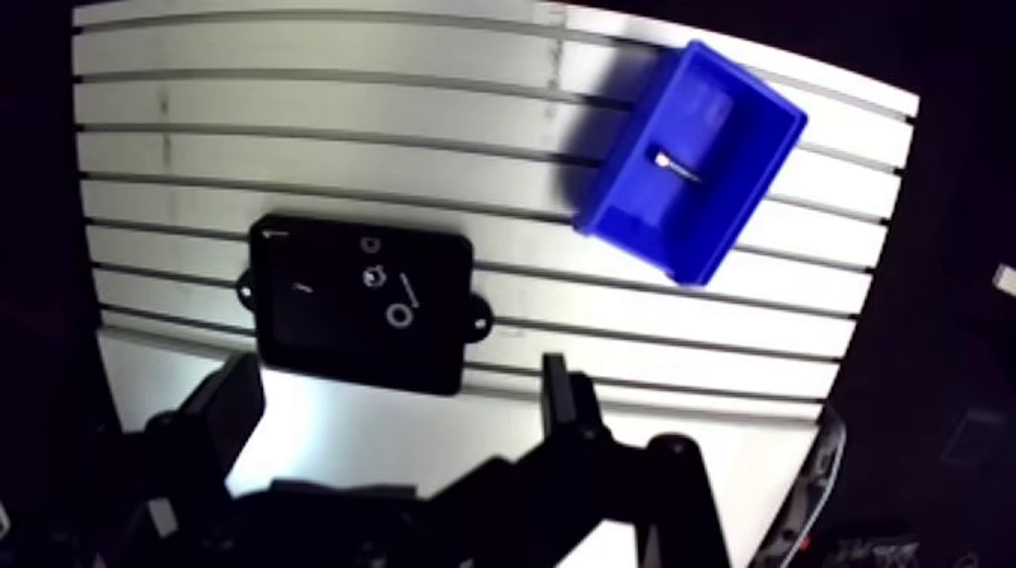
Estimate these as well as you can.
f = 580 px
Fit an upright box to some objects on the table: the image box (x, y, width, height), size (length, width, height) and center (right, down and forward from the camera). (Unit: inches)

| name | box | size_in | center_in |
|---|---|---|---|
| blue plastic bin | [576, 41, 231, 245] | [6.5, 4.3, 3.0] | [5.2, -3.6, 16.2] |

